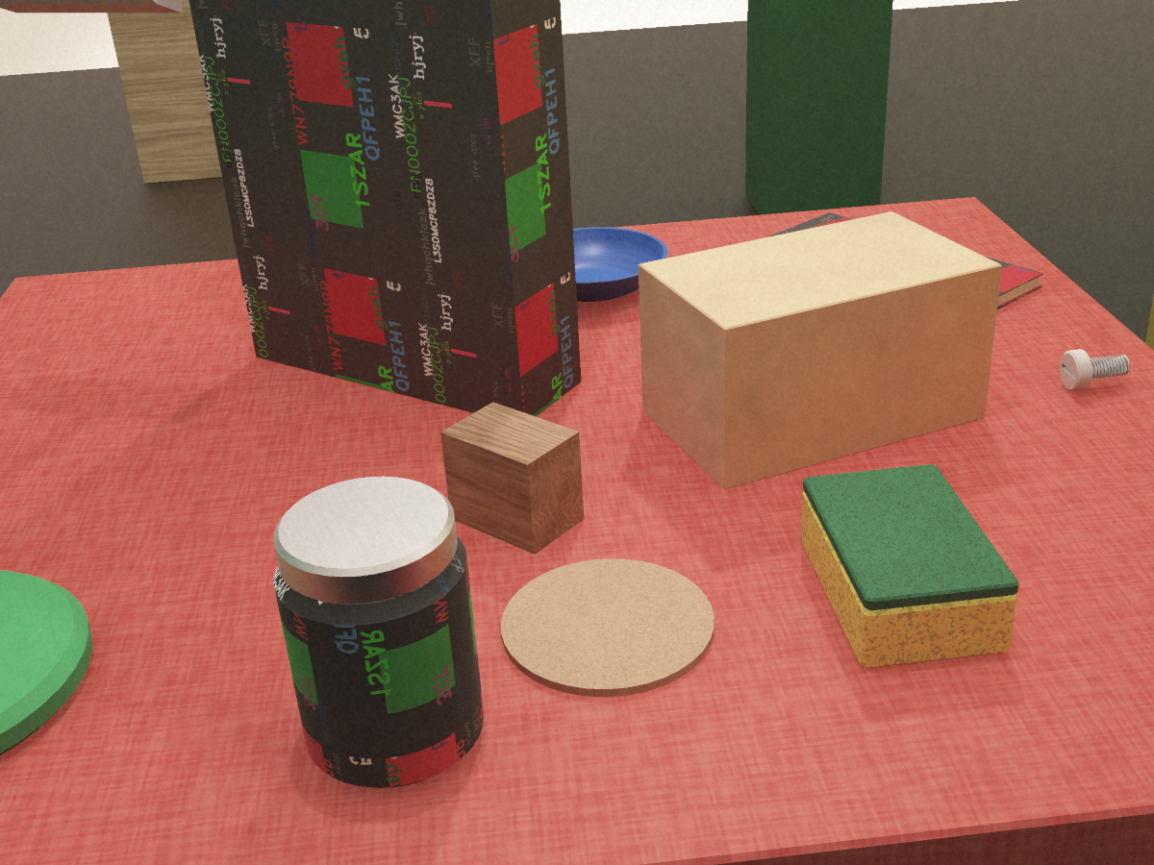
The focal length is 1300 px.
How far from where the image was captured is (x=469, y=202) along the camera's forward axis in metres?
0.67

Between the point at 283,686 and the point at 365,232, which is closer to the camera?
the point at 283,686

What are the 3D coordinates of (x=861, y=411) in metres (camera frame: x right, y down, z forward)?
(0.146, -0.011, 0.668)

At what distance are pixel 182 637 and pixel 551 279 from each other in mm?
277

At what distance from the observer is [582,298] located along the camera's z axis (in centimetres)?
85.5

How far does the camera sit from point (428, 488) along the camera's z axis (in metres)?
0.48

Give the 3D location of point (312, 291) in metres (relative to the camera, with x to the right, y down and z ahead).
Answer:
(-0.157, -0.083, 0.768)

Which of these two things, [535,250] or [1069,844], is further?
[535,250]

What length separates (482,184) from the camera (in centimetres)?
66.5

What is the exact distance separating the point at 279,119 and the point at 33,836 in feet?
1.34

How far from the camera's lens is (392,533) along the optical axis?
0.45m

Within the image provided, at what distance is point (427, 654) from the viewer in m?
0.46

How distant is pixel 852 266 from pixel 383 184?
253 mm

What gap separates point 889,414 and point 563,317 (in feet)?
0.62

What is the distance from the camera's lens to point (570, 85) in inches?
168.38

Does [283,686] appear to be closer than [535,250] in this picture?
Yes

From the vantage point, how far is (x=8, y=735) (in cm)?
50.4

